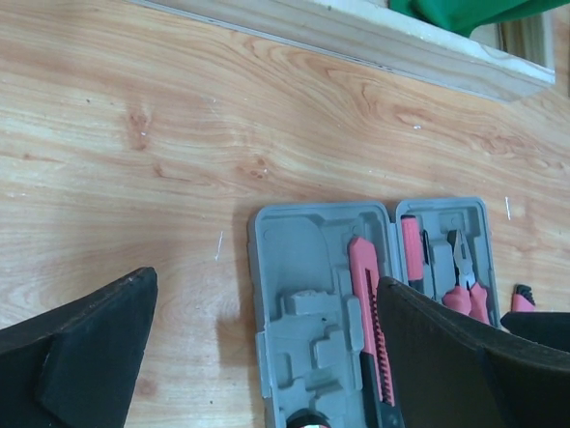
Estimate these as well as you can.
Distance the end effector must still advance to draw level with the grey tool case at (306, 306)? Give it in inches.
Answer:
about 2 inches
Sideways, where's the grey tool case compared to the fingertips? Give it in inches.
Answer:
right: 1 inch
